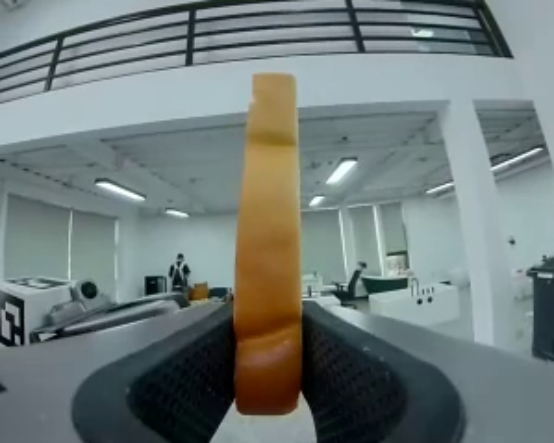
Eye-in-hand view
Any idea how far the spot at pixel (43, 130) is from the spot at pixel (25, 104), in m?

Approximately 0.446 m.

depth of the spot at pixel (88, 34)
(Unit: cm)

The depth is 217.0 cm.

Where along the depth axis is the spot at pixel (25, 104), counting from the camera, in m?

It's 1.933 m away.

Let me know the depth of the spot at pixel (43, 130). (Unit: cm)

It's 192.6 cm away.

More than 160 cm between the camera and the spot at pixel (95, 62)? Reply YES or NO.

YES

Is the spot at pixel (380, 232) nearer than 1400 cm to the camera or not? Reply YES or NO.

YES

